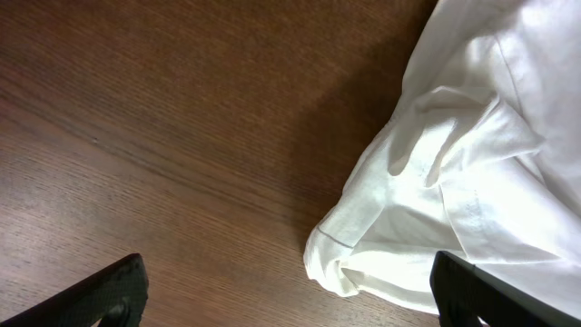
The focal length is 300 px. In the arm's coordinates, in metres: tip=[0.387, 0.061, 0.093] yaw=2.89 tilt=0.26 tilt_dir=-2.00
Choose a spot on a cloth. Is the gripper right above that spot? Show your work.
Cloth: at (463, 185)
Where the gripper would land: (283, 183)
Offset right in the picture ≈ 0.103 m
Offset up in the picture ≈ 0.008 m
Picture right, in the arm's axes = (cos(yaw), sin(yaw)) = (cos(2.89), sin(2.89)) = (-0.969, 0.249)
Picture up, in the arm's axes = (-sin(yaw), cos(yaw)) = (-0.249, -0.969)
Move = offset right × picture right + offset up × picture up = 0.103 × (-0.969, 0.249) + 0.008 × (-0.249, -0.969) = (-0.102, 0.018) m
Target = tip + move = (0.387, 0.061) + (-0.102, 0.018) = (0.285, 0.079) m
Distance to move = √((-0.102)² + 0.018²) = 0.104 m
Lined up (within 0.02 m)? 0.104 ≥ 0.02, so no
